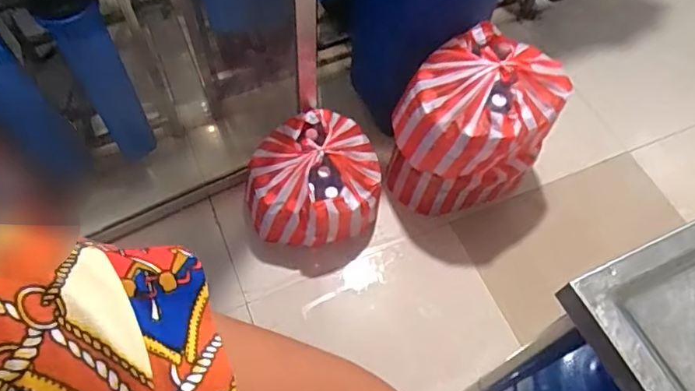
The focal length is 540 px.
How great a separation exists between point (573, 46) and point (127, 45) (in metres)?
1.509

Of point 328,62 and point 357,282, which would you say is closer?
point 357,282

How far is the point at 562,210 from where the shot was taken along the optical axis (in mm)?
1569

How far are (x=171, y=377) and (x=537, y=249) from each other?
144.6 centimetres

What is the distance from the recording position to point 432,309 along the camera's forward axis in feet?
4.888

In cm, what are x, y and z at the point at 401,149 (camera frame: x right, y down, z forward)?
(13.8, -11.8, 142.0)

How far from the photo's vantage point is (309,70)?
152.7 centimetres

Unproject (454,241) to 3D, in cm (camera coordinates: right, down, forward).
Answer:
(29.4, 12.4, 152.3)

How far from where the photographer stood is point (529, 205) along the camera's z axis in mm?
1602

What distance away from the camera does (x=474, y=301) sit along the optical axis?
1.477 metres

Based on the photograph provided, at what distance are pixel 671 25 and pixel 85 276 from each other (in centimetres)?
210.3

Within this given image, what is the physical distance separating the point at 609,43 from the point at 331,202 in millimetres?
1223

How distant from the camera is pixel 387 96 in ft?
6.285

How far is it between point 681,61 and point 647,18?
7.08 inches

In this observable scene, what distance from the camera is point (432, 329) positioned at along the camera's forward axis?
4.843ft

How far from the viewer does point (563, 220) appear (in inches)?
61.11

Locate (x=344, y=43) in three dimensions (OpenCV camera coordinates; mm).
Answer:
(-11, -489, 1741)

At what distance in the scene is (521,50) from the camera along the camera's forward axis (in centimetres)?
127.5

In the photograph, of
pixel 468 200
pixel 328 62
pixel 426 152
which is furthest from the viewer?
pixel 328 62

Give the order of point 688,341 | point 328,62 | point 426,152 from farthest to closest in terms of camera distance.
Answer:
point 328,62 → point 426,152 → point 688,341

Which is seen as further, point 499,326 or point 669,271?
point 499,326

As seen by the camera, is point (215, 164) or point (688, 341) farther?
point (215, 164)

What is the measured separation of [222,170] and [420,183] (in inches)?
21.41
